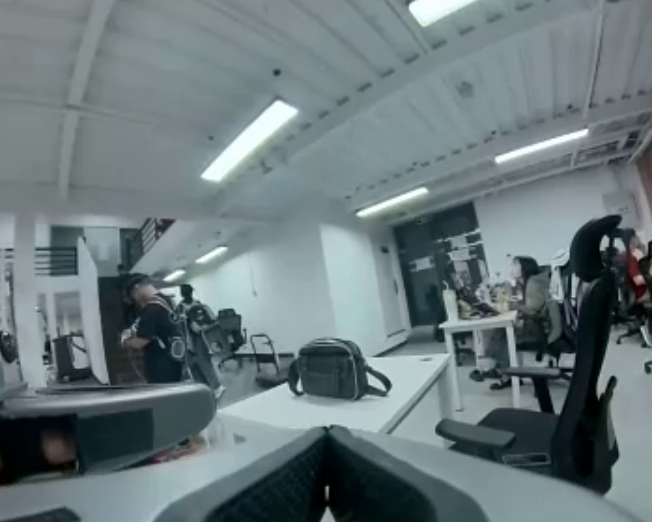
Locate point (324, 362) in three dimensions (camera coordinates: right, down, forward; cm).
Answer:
(-0.6, 31.7, 85.3)

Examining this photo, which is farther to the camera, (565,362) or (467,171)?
(467,171)

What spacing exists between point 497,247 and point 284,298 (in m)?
3.73

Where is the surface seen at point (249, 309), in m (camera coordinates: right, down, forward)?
(-1.489, 0.929, 5.324)

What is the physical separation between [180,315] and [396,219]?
4.36 meters

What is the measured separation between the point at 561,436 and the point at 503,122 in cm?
361.1

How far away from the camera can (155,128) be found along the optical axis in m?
2.29

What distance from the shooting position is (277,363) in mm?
3752

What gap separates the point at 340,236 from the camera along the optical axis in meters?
4.67

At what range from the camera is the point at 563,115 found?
273.4cm

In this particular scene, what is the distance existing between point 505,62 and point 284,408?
306.5cm

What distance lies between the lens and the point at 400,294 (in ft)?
18.22

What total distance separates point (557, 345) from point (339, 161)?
315.3 cm

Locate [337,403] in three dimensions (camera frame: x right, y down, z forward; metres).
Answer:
(0.034, 0.431, 0.794)

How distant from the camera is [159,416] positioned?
0.374ft

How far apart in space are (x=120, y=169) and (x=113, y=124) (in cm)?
80.3

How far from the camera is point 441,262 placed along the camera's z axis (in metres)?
5.02

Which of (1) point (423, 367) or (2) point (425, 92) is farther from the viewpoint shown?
(2) point (425, 92)

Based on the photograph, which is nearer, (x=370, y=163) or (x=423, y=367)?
(x=423, y=367)

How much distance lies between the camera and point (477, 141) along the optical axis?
133.91 inches

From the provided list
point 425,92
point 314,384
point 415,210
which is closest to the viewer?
point 314,384

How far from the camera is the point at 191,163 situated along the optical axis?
3.01 metres

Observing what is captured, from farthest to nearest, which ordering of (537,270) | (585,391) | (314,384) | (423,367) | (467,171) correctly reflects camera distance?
(467,171), (537,270), (423,367), (314,384), (585,391)
